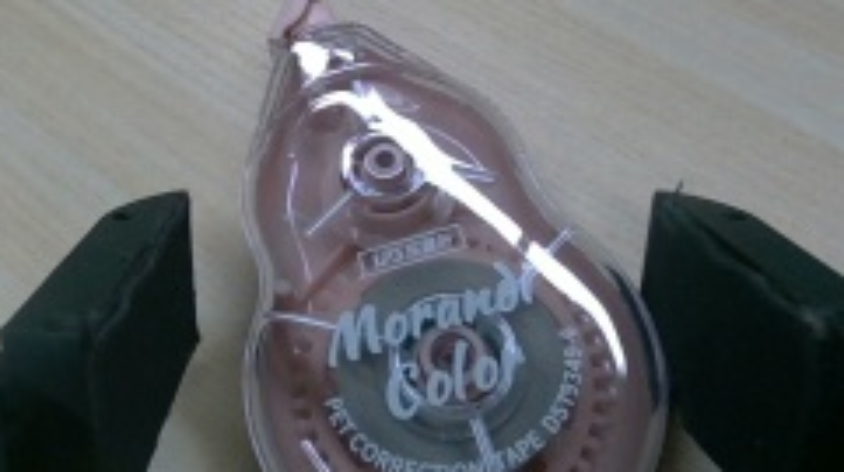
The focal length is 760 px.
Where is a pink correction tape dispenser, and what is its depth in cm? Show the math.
Position in the image: (460, 393)
Opposite edges: (264, 286), (628, 286)
Span in pixels = 628 − 264 = 364 px
Real span ≈ 4.0 cm
Distance from the camera = focal length × real span ÷ span in pixels = 760 × 4.0 ÷ 364 = 8.4 cm
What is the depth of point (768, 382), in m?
0.068
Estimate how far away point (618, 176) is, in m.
0.119
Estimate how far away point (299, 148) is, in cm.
9.1
